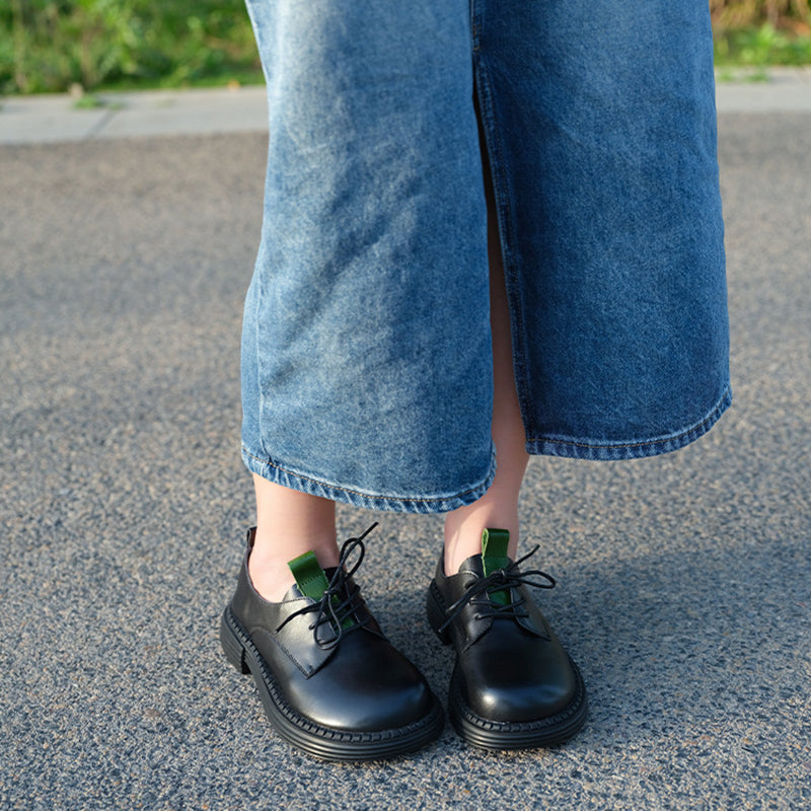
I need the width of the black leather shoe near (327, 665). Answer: In reality, the black leather shoe near (327, 665) is 0.12 m wide.
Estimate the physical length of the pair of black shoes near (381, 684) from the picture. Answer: The overall length of the pair of black shoes near (381, 684) works out to 0.30 m.
